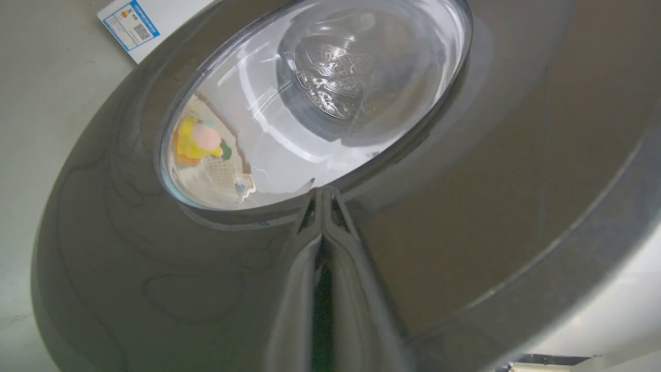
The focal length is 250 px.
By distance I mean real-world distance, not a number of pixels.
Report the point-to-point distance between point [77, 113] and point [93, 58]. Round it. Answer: Approximately 11 centimeters.
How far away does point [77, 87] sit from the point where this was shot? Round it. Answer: Approximately 43 centimeters.
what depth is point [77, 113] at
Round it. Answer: Approximately 43 centimeters.
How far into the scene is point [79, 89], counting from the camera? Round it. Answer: Approximately 44 centimeters.
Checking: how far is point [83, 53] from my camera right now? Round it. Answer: Approximately 44 centimeters.
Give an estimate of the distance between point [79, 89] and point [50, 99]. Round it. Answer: Approximately 5 centimeters.
